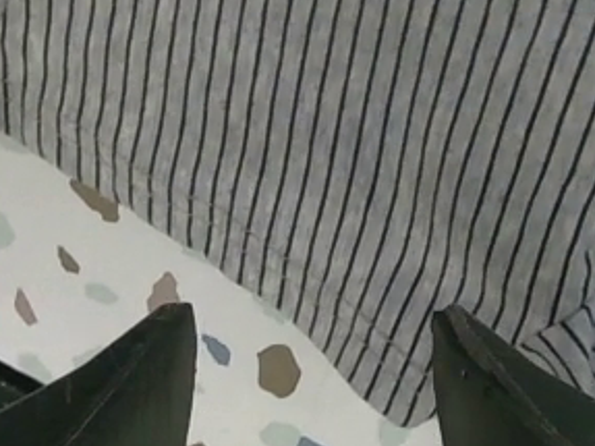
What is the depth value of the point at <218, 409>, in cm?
26.5 cm
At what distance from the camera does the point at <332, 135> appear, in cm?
21.3 cm
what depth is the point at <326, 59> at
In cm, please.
20.7 cm
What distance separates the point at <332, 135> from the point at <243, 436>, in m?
0.109 m
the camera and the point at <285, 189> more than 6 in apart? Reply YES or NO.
YES
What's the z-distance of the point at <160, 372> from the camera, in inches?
4.7 in
